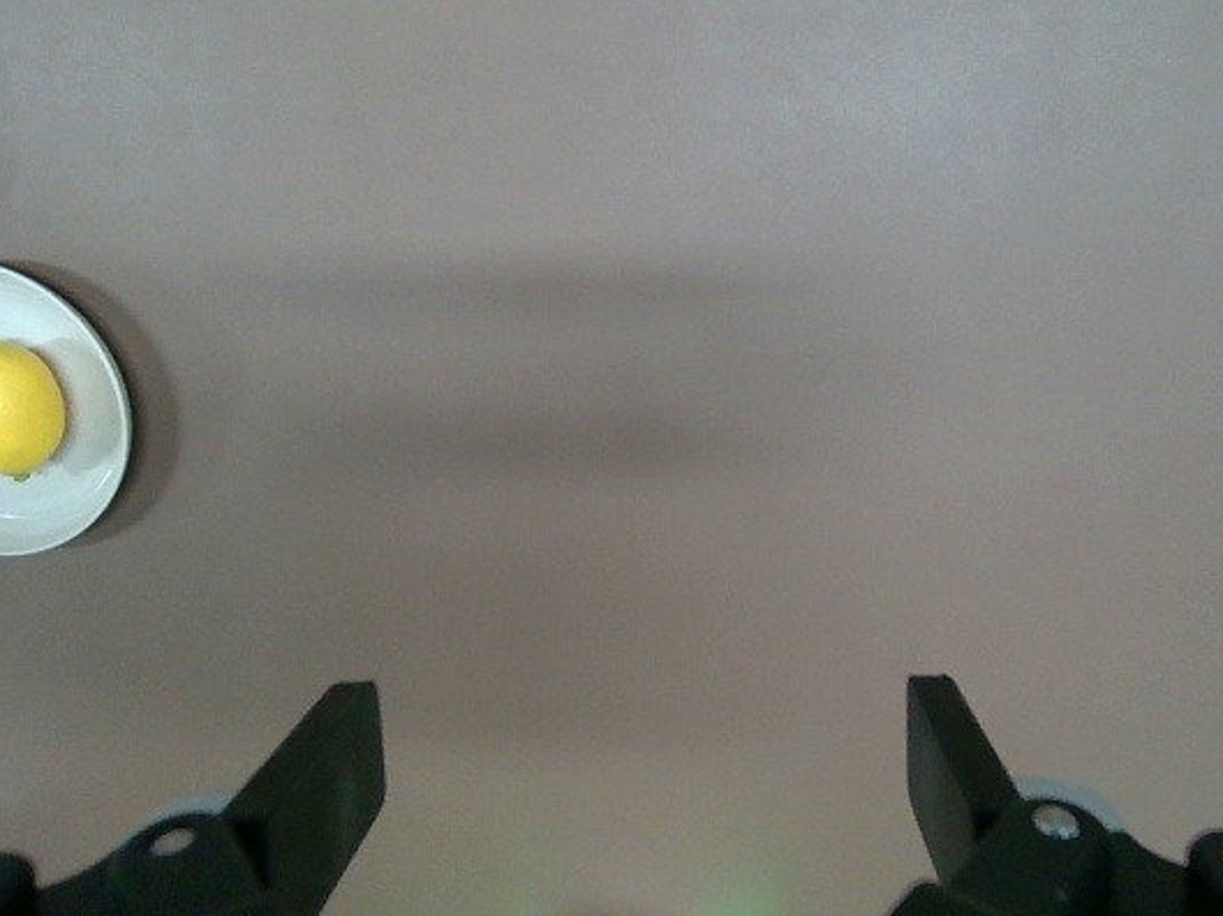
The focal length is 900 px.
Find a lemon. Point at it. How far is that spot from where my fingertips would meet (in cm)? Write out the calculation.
Where the fingertips would meet: at (647, 690), depth ≈ 16.4 cm
Lemon: at (10, 389), depth ≈ 52.8 cm
Ahead = object depth - fingertip depth = 52.8 - 16.4 = 36.4 cm
Right of the fingertips ≈ -40.4 cm
Down from the fingertips ≈ -4.5 cm
Straight-line distance = √(ahead² + right² + down²) = √(36.4² + (-40.4)² + (-4.5)²) = 54.6 cm
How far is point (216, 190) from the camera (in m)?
0.551
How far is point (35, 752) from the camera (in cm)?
64.1
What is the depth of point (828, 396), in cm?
55.2
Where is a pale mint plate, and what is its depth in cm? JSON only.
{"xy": [10, 516], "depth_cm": 58.5}
